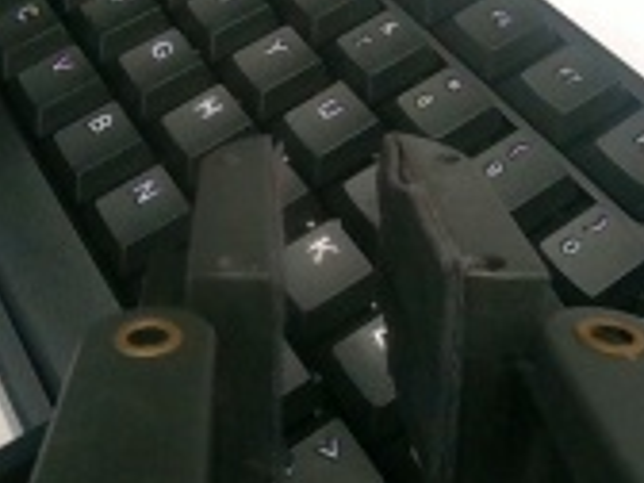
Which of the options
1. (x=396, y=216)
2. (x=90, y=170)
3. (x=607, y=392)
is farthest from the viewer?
(x=90, y=170)

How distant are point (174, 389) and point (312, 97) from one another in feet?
0.34

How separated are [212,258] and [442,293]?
2.1cm

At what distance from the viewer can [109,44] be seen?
0.552 ft

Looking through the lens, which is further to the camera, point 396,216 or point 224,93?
point 224,93

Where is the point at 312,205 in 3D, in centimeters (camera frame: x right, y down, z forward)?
(-0.2, -0.7, 14.8)

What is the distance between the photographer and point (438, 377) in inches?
3.09

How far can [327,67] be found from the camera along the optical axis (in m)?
0.17

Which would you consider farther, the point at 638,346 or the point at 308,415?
the point at 308,415

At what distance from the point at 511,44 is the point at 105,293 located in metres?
0.09

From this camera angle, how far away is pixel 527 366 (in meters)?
0.07

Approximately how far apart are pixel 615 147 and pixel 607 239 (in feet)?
0.06

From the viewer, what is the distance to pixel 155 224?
14.6 centimetres

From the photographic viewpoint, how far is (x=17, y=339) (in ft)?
0.46

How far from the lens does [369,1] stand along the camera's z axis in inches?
6.71

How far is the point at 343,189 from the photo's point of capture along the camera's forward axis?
0.15 metres

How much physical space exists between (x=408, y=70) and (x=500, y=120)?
2.0cm

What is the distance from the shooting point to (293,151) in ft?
0.51

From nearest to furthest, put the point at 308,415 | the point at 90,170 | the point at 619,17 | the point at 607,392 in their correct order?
the point at 607,392, the point at 308,415, the point at 90,170, the point at 619,17

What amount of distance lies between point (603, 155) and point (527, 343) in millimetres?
82

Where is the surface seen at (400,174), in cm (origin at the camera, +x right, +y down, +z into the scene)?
(0.8, -0.7, 9.2)

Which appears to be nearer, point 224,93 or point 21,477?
point 21,477

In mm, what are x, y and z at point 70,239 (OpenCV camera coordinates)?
(-45, 0, 147)
